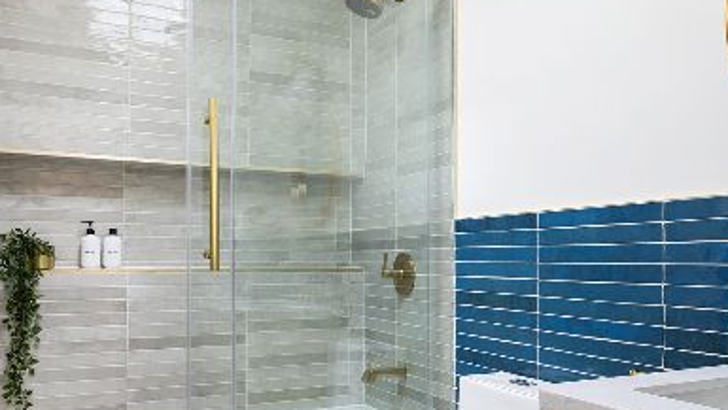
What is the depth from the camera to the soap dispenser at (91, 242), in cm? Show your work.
Edges: (90, 221), (90, 270)
Actual span across the view ≈ 19.9 cm
Apparent span = 270 − 221 = 49 px
Focal length ≈ 710 px
Distance = focal length × actual span ÷ apparent span = 710 × 19.9 ÷ 49 = 288.3 cm
